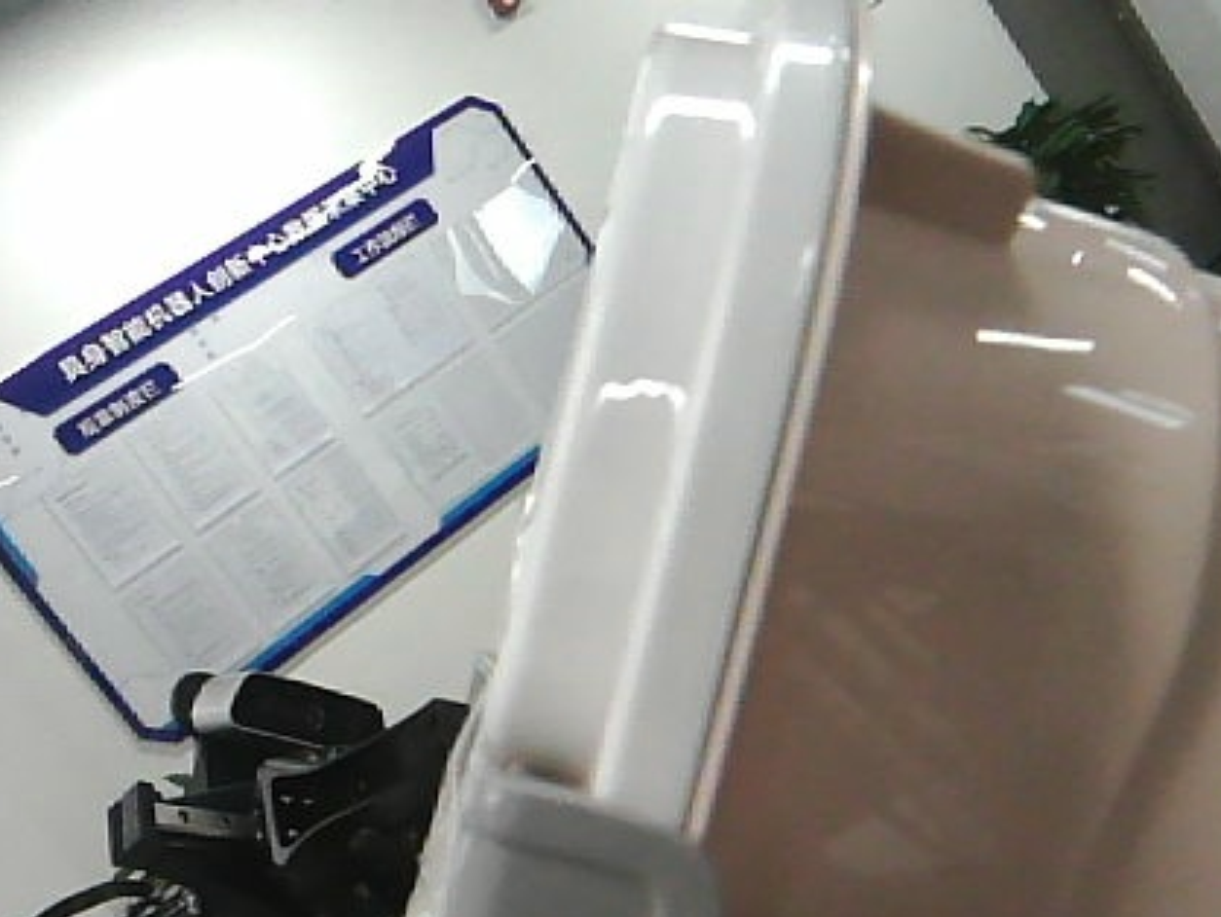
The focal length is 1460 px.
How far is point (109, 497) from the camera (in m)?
3.078
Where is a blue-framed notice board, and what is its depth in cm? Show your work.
Location: (214, 468)
Opposite edges: (196, 264), (402, 573)
Apparent size = sqrt((402 - 196)**2 + (573 - 264)**2) = 371 px
True size ~ 80.6 cm
Depth = focal length * true size / apparent size = 1460 * 80.6 / 371 = 317.2 cm
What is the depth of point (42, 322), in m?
3.081
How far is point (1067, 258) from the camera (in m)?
0.136
